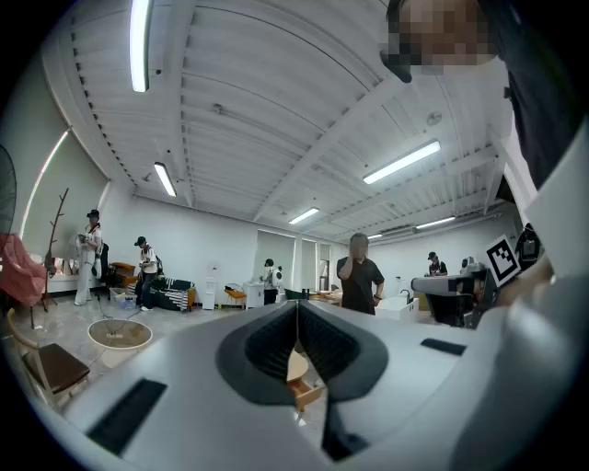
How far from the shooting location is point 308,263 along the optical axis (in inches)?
209.19

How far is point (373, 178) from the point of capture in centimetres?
183.1

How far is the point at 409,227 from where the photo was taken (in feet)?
12.85

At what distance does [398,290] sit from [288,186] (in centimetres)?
531.3

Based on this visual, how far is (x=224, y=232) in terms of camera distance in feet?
12.54

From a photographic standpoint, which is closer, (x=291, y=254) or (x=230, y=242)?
(x=230, y=242)

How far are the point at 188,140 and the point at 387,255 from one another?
6.62 meters

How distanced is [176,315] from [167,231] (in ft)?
7.25

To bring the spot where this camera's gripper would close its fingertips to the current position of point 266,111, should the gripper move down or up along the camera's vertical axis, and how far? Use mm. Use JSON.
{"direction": "up", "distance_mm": 1466}

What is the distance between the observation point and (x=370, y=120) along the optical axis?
123.9cm

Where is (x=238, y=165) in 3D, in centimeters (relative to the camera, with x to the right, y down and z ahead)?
(-97.5, -120.8, 215.3)

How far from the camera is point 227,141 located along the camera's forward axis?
5.420 ft

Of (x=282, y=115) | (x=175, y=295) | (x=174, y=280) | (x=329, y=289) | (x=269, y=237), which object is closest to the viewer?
(x=282, y=115)

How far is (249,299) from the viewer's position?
336.2 cm

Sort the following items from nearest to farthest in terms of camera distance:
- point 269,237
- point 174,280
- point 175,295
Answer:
point 175,295 → point 174,280 → point 269,237

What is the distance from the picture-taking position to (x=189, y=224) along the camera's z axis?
3296 millimetres

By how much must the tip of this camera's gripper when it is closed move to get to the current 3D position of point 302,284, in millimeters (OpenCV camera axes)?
(250, 1789, 4829)

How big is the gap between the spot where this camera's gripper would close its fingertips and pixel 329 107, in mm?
1834

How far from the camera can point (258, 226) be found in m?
4.49

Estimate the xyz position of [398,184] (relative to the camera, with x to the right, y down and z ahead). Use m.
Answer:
(2.040, -1.006, 2.302)

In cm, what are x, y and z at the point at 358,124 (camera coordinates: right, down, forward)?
(75.5, -132.3, 131.7)

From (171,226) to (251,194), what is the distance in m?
2.43

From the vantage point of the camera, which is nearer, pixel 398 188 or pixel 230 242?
pixel 398 188

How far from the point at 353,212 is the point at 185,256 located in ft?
14.82

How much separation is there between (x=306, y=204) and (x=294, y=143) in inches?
71.15

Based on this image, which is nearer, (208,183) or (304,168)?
(304,168)

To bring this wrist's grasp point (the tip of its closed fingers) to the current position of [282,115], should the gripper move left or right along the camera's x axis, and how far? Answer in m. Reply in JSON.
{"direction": "left", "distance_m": 0.151}
